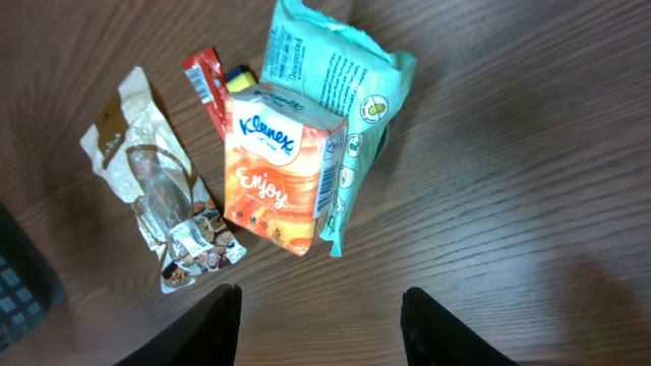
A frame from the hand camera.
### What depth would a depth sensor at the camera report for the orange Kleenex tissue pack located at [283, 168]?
15.4 cm

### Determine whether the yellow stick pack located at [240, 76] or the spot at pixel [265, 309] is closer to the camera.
the yellow stick pack located at [240, 76]

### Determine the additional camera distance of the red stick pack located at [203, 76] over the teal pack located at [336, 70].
14.9 cm

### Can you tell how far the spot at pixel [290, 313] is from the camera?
38.2 cm

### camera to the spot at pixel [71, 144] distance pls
41.8 cm

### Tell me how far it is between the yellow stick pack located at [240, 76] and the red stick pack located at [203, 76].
4.1 cm

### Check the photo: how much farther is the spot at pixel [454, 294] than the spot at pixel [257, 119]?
14.5 cm

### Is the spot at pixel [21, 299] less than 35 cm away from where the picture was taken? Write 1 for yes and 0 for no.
0

